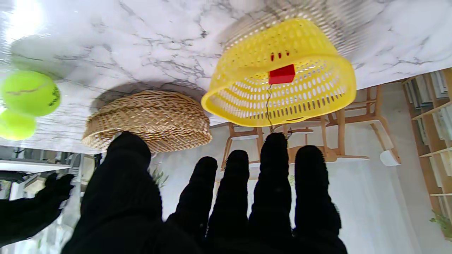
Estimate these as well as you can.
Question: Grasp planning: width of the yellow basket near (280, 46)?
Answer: 12.9 cm

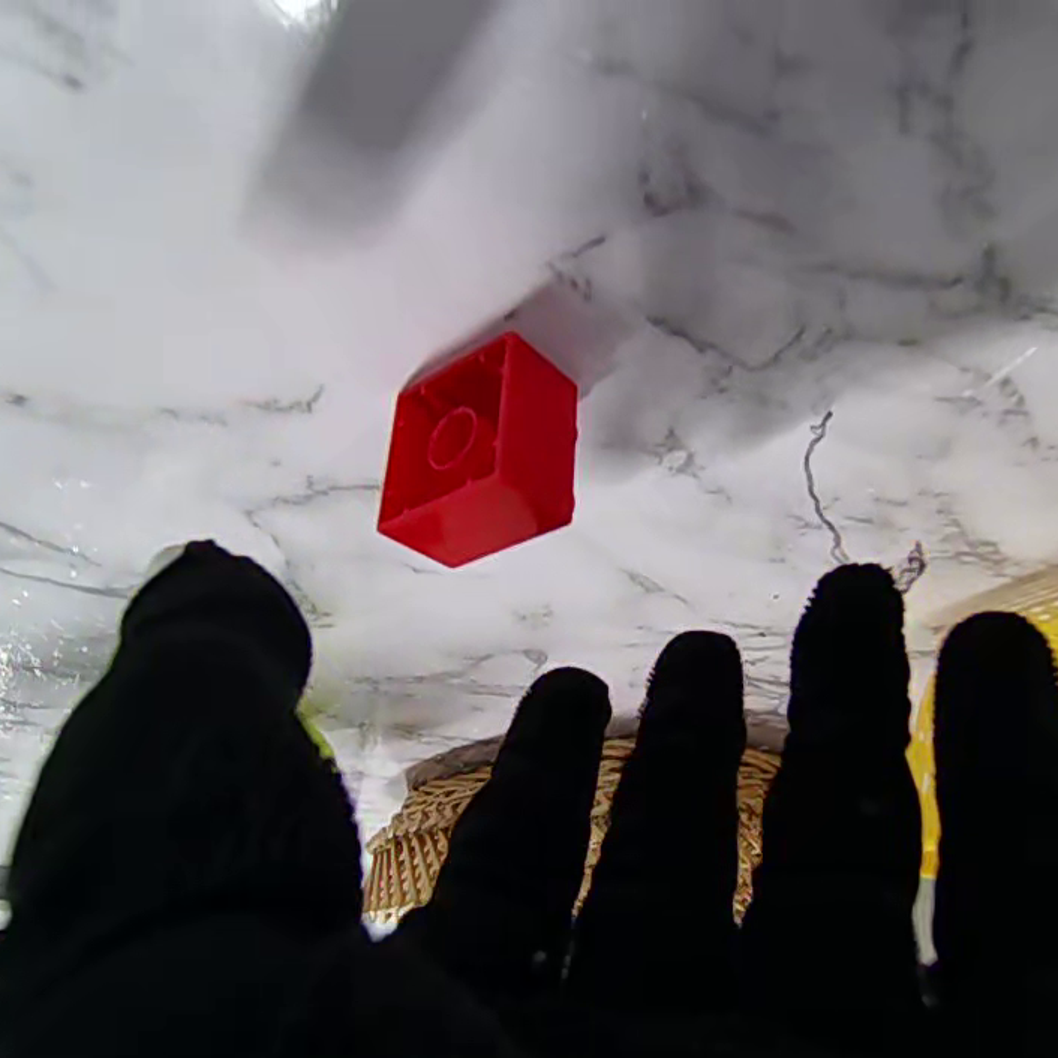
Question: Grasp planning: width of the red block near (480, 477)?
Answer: 3.6 cm

